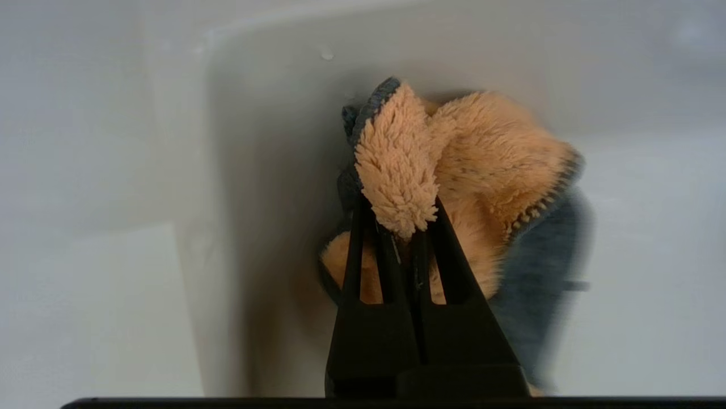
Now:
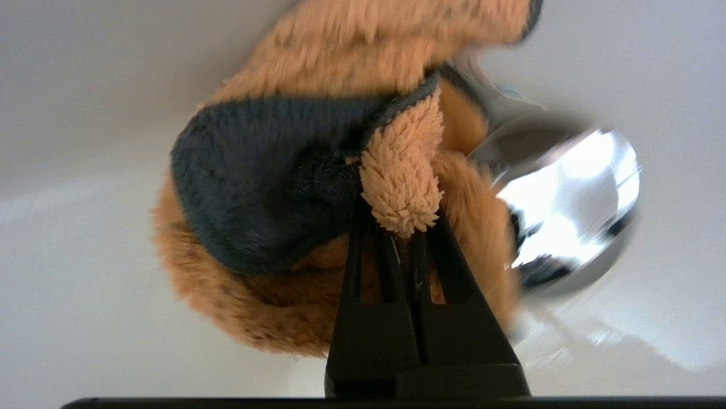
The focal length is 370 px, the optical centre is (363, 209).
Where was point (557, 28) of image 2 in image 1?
out of view
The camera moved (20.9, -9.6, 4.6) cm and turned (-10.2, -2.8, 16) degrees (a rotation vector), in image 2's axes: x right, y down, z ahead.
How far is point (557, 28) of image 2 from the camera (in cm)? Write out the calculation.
In image 1: out of view, so can't triangulate
Depth ≈ 13.5 cm
